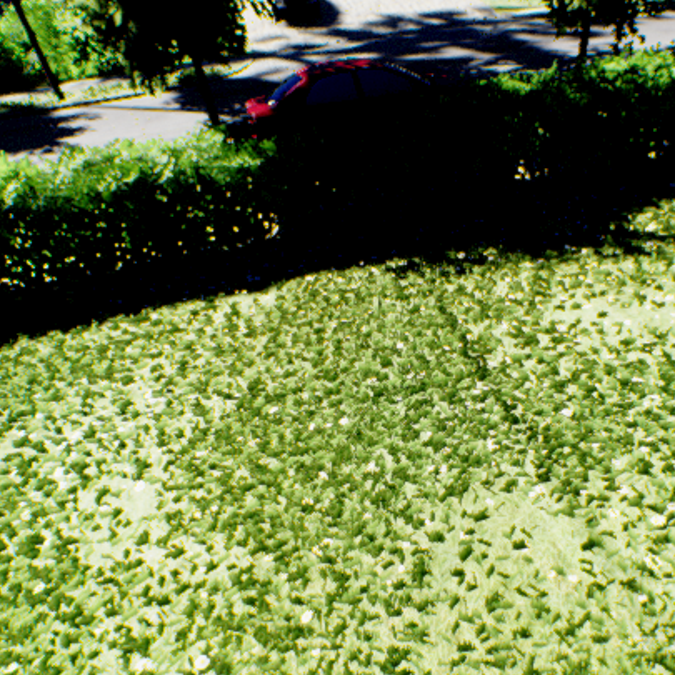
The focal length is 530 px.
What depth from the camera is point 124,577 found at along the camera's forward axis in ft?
12.3

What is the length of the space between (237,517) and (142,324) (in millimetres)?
4269

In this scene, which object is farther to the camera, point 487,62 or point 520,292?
point 487,62

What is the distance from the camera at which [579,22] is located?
9.83 meters

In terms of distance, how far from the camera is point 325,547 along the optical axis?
358cm

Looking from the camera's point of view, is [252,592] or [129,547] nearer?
[252,592]

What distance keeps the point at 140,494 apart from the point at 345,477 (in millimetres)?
1775

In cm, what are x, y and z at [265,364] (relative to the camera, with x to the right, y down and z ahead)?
(-76, 33, 603)

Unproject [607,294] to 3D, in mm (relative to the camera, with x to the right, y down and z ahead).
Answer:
(3097, -483, 5885)

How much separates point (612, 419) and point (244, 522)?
305 cm

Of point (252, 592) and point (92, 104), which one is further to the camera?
point (92, 104)

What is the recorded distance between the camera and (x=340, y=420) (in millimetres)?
4758

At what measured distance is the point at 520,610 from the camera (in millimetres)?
2799

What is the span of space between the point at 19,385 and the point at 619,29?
11251 millimetres

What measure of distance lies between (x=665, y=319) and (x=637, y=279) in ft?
3.07

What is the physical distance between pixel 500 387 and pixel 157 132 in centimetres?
1374

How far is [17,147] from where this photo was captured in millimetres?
16260

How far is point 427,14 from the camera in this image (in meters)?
23.9

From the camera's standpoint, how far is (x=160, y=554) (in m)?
3.96

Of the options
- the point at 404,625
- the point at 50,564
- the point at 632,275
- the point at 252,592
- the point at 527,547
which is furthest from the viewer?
the point at 632,275

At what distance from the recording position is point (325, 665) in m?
2.75

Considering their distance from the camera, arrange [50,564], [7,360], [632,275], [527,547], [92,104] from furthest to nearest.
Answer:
[92,104], [7,360], [632,275], [50,564], [527,547]

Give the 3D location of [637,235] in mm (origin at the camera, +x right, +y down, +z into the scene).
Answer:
(4181, -1392, 7209)
